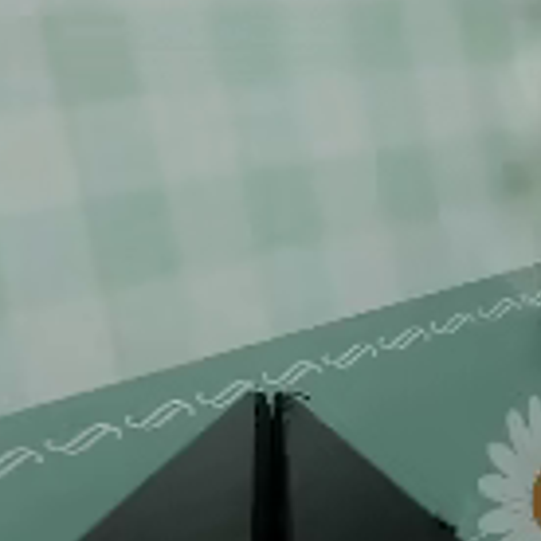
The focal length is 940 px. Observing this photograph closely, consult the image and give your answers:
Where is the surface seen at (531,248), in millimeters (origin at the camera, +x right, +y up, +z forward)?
(145, 12, 522)

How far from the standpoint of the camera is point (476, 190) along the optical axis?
50.3 cm

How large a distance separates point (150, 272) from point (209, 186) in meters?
0.048

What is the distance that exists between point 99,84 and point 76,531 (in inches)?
7.18

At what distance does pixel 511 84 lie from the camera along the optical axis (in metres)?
0.523

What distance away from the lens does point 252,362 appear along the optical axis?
42.3 cm

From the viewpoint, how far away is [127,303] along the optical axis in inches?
15.47

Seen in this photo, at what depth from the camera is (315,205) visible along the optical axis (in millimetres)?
447

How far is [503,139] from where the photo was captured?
516 mm

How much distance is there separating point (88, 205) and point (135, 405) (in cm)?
8.5

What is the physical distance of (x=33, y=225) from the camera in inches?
14.74

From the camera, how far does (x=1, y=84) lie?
1.224 feet

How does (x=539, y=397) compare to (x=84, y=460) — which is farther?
(x=539, y=397)

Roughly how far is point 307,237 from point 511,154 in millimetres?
146

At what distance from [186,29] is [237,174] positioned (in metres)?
0.068

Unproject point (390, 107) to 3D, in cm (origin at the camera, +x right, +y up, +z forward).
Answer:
(6.0, 8.2, 47.5)

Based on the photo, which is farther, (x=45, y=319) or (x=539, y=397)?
(x=539, y=397)

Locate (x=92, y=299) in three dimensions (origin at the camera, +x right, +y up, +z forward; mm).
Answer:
(-73, -12, 385)

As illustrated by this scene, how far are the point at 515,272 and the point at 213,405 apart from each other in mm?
199

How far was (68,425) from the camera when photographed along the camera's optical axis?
37.5 centimetres
